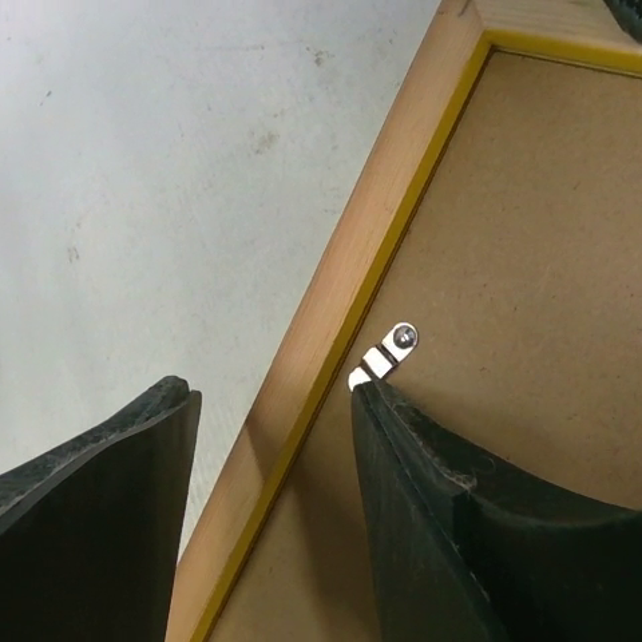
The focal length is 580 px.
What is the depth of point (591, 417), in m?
0.123
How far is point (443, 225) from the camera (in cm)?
14.6
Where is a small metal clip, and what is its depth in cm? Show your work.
Location: (389, 353)
Opposite edges: (349, 389), (414, 328)
Apparent size = √((414 - 349)² + (389 - 328)²) = 89 px
Real size ≈ 2.4 cm
Distance from the camera = focal length · real size / apparent size = 580 · 2.4 / 89 = 15.6 cm
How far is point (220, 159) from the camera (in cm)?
20.7
